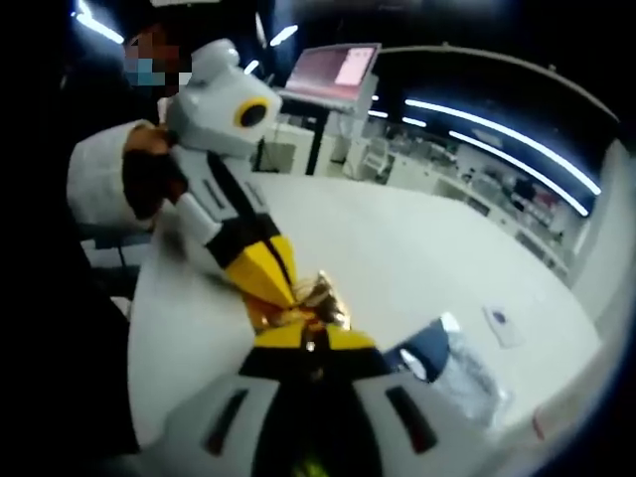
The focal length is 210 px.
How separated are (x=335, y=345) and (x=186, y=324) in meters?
0.094

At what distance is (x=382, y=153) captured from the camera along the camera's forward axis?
3068 millimetres

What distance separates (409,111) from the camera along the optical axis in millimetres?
4024

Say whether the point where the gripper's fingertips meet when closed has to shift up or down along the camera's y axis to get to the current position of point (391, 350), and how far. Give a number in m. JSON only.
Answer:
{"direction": "down", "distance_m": 0.025}

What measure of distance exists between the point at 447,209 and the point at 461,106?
14.869 feet

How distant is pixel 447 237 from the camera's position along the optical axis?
0.357 metres

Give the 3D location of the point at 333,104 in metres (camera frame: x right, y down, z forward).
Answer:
(0.040, -0.316, 0.429)

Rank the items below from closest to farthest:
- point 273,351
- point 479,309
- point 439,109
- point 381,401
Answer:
1. point 381,401
2. point 273,351
3. point 479,309
4. point 439,109

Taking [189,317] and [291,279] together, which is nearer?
[189,317]

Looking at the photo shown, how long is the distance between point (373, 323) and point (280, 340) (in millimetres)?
83

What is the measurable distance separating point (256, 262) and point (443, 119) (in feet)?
17.362

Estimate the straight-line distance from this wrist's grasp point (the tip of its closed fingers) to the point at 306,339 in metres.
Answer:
0.030

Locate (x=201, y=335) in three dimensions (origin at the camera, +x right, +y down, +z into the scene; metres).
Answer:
(-0.071, 0.061, 0.104)

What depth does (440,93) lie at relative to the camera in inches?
122.59

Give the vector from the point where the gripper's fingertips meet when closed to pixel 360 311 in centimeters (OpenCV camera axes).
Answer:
(2.3, 0.4, 2.7)

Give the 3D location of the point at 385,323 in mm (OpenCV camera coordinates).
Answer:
(54, 69, 148)

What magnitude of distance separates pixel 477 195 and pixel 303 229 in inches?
104.13

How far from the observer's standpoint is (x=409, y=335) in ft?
0.462

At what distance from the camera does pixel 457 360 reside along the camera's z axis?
0.118m

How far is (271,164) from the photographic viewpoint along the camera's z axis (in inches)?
72.38

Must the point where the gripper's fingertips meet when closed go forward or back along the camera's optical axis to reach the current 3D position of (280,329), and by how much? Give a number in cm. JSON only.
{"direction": "back", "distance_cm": 2.4}

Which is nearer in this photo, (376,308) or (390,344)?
(390,344)

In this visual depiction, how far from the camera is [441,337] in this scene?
138 millimetres

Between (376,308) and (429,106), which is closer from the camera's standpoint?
(376,308)

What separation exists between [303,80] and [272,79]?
66.1cm

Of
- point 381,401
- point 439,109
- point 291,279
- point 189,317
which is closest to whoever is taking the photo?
point 381,401

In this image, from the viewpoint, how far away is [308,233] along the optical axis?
0.242 m
